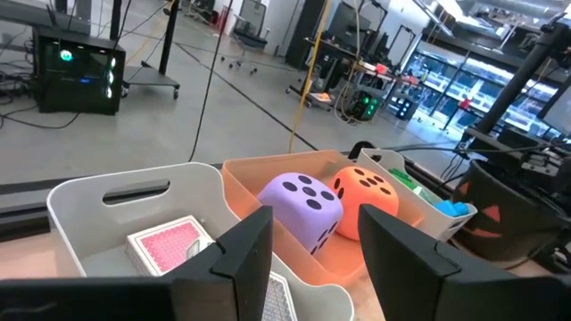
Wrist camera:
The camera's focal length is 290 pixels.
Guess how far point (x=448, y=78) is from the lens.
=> It's roughly 189.2 in from the lens.
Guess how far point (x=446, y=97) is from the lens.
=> It's roughly 191.3 in from the lens.
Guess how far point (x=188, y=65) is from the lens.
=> It's roughly 155.7 in from the lens.
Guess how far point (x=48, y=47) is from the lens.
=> It's roughly 65.2 in from the lens.
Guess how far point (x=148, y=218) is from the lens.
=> It's roughly 10.3 in from the lens.
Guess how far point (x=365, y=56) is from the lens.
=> It's roughly 187.6 in from the lens.
